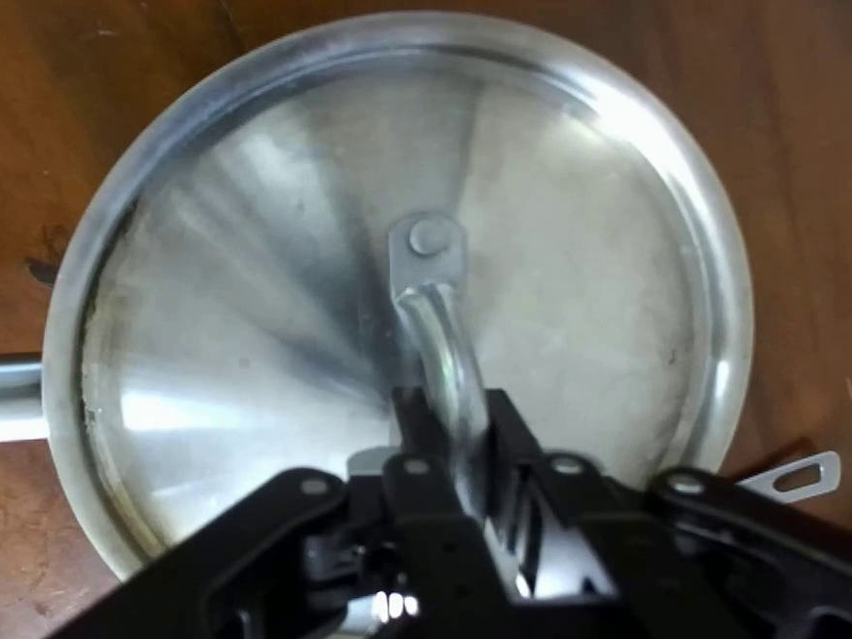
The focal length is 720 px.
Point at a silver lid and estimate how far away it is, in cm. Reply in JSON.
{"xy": [240, 332], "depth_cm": 18.0}
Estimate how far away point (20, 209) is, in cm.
25.0
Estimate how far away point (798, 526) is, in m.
0.108
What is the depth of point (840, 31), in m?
0.275
